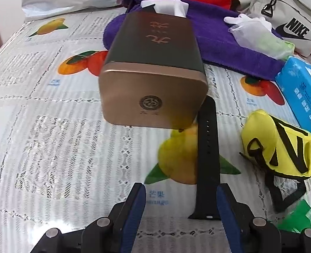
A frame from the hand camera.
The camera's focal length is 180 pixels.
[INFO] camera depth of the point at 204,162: 0.151 m
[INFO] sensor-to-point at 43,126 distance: 0.153 m
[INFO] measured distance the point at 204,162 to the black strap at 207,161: 0.004 m
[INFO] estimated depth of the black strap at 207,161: 0.152 m
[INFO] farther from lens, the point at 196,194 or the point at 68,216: the point at 196,194
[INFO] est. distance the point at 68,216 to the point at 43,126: 0.090 m
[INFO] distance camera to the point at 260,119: 0.160 m
